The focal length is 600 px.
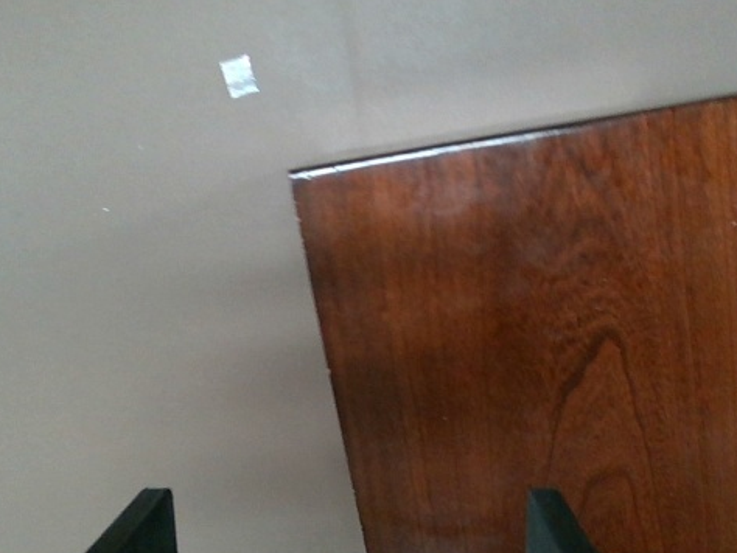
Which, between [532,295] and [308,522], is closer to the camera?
[532,295]

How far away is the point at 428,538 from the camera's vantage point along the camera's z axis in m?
0.367

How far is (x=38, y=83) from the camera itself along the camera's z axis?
514 millimetres

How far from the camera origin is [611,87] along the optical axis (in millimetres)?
504

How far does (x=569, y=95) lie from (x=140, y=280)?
409mm

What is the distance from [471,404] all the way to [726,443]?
0.504 ft

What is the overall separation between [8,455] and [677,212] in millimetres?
632

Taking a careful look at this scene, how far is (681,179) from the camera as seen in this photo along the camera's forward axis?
12.41 inches

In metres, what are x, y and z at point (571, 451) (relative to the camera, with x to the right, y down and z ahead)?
(0.120, 0.104, 0.353)

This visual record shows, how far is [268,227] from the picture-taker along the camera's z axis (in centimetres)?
53.8

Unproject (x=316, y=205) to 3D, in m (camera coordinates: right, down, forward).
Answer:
(-0.028, -0.037, 0.322)

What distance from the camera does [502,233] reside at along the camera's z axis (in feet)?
1.061

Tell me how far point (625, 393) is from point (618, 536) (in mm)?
98

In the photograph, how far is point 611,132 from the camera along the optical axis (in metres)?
0.311

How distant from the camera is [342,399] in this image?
0.347m

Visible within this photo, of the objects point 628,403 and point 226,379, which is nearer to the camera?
point 628,403

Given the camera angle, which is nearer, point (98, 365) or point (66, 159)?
point (66, 159)

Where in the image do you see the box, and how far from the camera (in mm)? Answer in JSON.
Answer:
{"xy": [565, 392], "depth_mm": 344}
